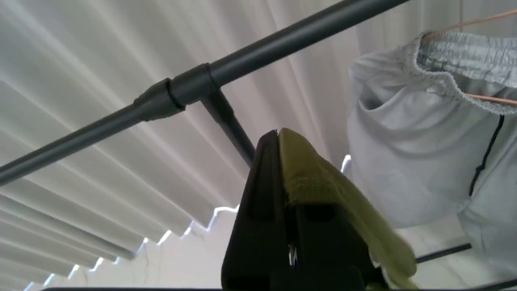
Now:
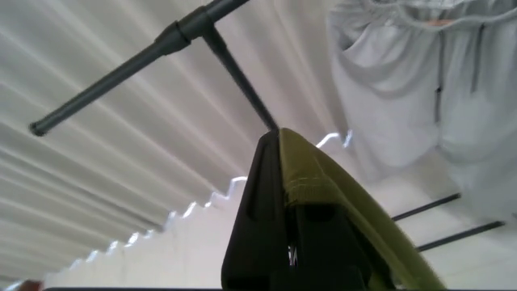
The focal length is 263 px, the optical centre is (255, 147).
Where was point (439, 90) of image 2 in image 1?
[481, 168]
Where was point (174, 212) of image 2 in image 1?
[147, 239]
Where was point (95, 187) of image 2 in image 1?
[59, 212]
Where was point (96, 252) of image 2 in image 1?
[54, 276]
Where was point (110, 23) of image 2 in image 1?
[88, 37]
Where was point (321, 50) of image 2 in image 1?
[323, 83]
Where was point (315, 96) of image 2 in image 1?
[312, 128]
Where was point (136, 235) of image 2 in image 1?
[103, 261]
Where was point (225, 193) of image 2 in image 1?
[206, 223]
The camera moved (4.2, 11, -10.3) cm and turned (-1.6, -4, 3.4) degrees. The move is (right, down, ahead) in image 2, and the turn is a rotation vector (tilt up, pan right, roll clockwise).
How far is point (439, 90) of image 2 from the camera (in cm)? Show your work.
Match in image 1: (481, 168)
Lens distortion: small
Corrected for the turn = (481, 168) rotated by (1.6, 4, -3.4) degrees = (515, 147)
Shift in x = 515 - 439 = 76 px
Pixels from centre = 515 - 255 = 260 px
Depth = (focal length * move right - pixels from centre * move ahead) / shift = (263 * 4.2 - 260 * (-10.3)) / 76 = (1104.6 - (-2678)) / 76 = 3782.6 / 76 = 49.8 cm
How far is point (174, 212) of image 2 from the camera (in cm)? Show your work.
Match in image 1: (147, 239)
Lens distortion: small
Corrected for the turn = (147, 239) rotated by (1.6, 4, -3.4) degrees = (174, 234)
Shift in y = 234 - 212 = 22 px
Pixels from centre = 234 - 147 = 87 px
Depth = (focal length * move down - pixels from centre * move ahead) / shift = (263 * 11 - 87 * (-10.3)) / 22 = (2893 - (-896.1)) / 22 = 3789.1 / 22 = 172.2 cm
